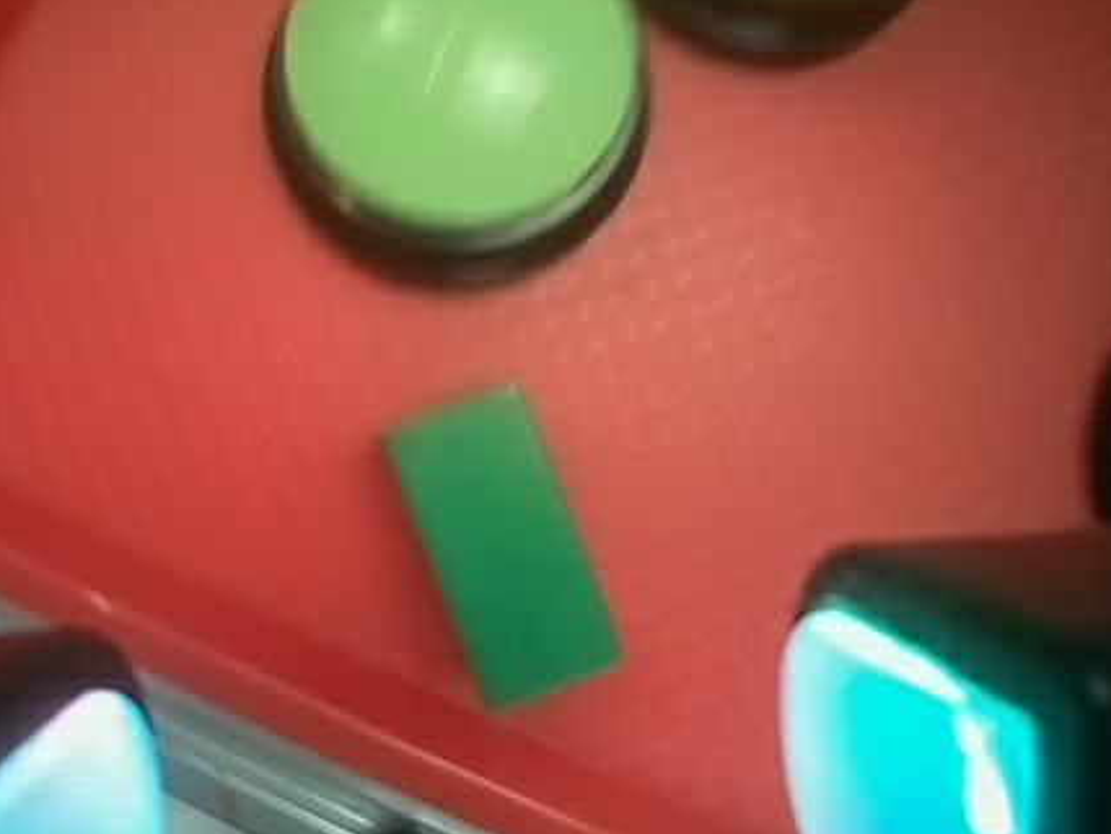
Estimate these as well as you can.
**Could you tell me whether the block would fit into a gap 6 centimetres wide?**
Yes

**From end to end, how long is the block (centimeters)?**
5.8 centimetres

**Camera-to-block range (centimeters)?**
16.4 centimetres

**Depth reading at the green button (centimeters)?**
16.4 centimetres

